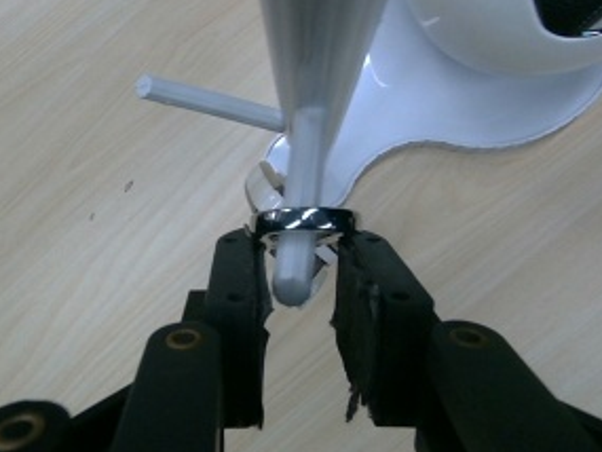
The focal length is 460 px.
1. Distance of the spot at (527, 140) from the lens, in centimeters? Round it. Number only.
29
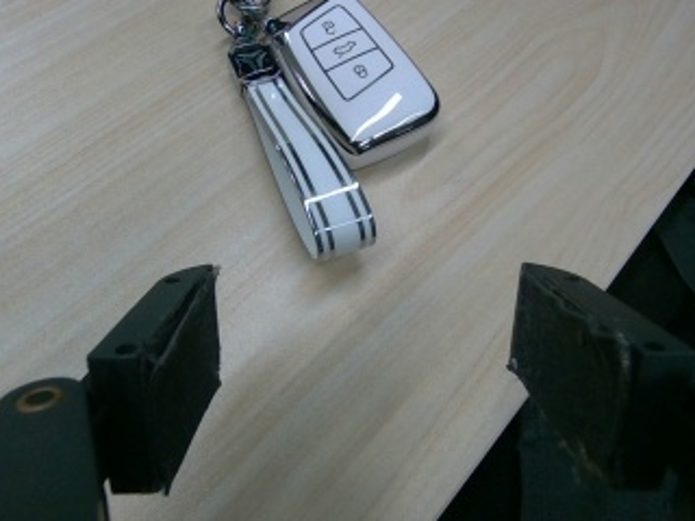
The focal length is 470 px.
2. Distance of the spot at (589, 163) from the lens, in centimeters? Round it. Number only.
17
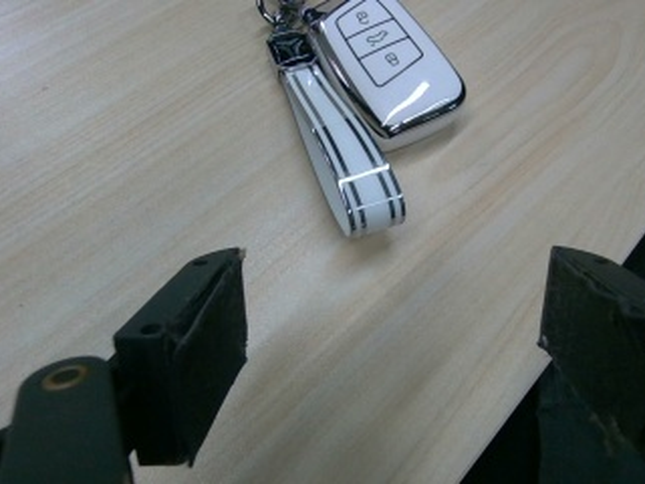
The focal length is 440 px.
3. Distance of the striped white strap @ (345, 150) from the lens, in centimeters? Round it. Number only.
13
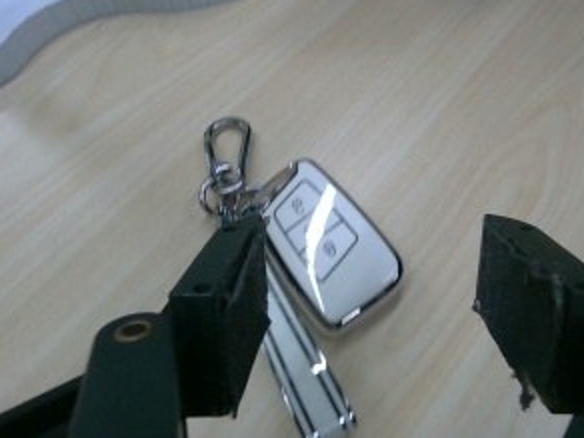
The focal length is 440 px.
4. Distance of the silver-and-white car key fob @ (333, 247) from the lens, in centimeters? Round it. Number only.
16
